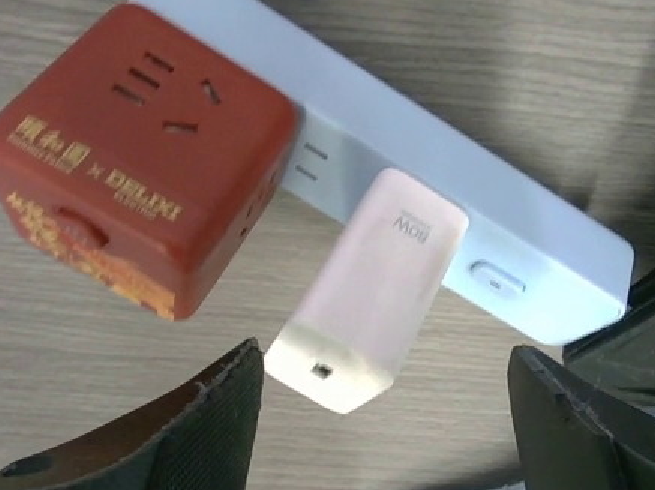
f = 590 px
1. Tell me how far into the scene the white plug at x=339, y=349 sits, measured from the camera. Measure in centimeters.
14.6
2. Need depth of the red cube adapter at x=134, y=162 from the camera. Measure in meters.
0.133
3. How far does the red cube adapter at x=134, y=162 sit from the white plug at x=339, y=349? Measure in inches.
2.5
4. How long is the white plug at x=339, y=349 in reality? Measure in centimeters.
6.7
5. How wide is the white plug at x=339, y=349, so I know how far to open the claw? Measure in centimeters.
3.0
